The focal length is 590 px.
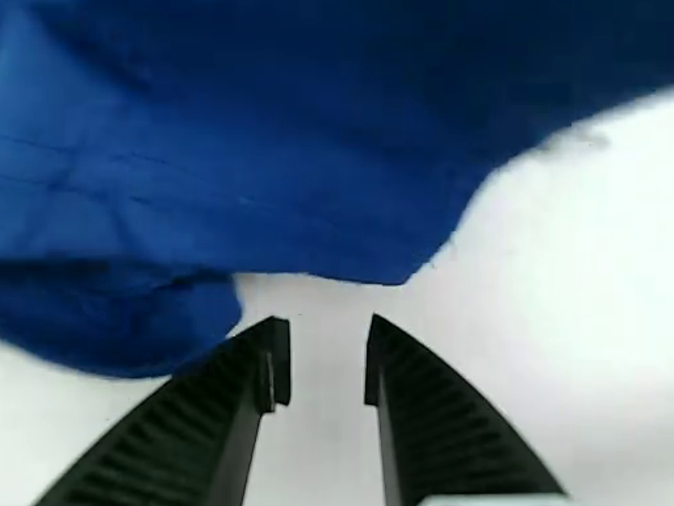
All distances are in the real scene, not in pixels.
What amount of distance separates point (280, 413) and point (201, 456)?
0.325 feet

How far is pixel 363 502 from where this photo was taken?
0.652 feet

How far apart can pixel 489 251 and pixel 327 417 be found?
0.236 feet

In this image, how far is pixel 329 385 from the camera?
0.18m

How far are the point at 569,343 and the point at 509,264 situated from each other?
0.107ft

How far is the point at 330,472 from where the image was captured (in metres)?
0.20

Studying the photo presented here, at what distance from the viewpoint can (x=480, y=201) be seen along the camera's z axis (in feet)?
0.54

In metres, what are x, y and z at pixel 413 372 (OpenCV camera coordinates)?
(0.014, 0.023, 0.113)

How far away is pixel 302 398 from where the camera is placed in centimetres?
18.5

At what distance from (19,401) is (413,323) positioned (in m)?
0.12

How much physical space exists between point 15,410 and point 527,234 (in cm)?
16.4

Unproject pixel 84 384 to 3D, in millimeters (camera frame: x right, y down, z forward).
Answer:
(-78, 40, 181)

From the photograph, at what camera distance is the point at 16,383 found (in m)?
0.18

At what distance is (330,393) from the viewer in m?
0.18

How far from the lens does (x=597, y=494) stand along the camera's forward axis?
200 mm

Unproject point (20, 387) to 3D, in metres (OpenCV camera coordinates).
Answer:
(-0.097, 0.041, 0.180)

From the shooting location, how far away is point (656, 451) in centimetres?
19.4
